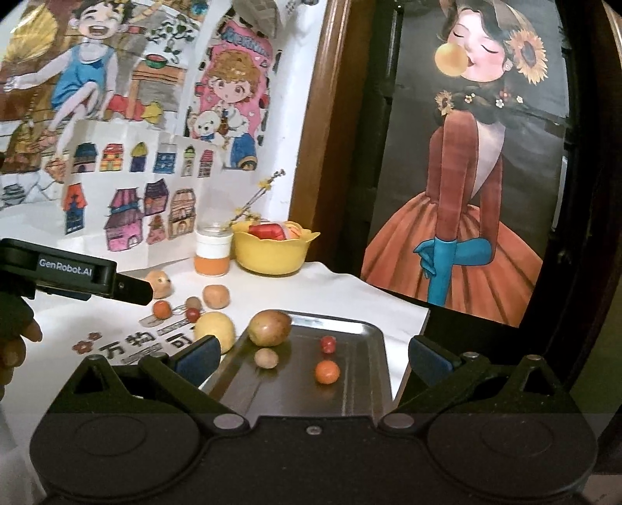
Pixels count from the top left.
1. How far into the scene is pixel x=333, y=93, counting from the camera?
It's about 68.3 cm away.
2. How far into the scene is pixel x=362, y=301, counting from the camera?
Pixel x=362, y=301 sits about 62.2 cm away.
3. Based on this photo, what's the distance between pixel x=134, y=180 and pixel x=383, y=239?
Straight line: 74.7 cm.
4. Tell me if pixel x=134, y=180 is farther away than pixel x=332, y=30.
no
5. the camera and pixel x=383, y=239 more than 53 cm apart?
yes
